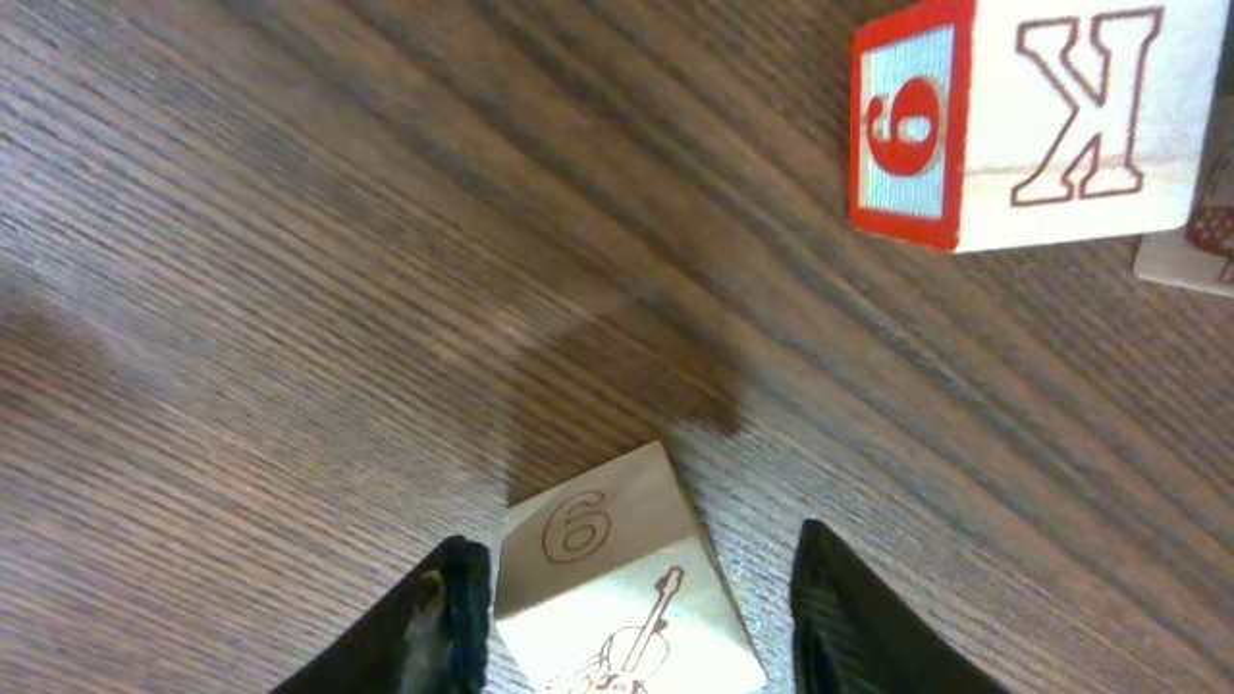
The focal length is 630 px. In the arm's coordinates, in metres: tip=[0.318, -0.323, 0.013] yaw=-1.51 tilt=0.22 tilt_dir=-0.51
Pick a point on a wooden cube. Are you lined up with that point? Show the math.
Wooden cube: pixel (619, 623)
Going straight down, the gripper lands at: (611, 570)
Error right in the image ≈ 0.000 m
Error up in the image ≈ -0.003 m
Image right, in the arm's axes = (cos(yaw), sin(yaw)) = (cos(-1.51), sin(-1.51)) = (0.061, -0.998)
Image up, in the arm's axes = (-sin(yaw), cos(yaw)) = (0.998, 0.061)
Move = error right * image right + error up * image up = 0.000 * (0.061, -0.998) + (-0.003) * (0.998, 0.061) = (-0.003, 0.000) m
Target = tip + move = (0.318, -0.323) + (-0.003, 0.000) = (0.315, -0.323) m
Length of the move = sqrt((-0.003)^2 + 0.000^2) = 0.003 m
Lined up (within 0.02 m)? 0.003 < 0.02, so yes
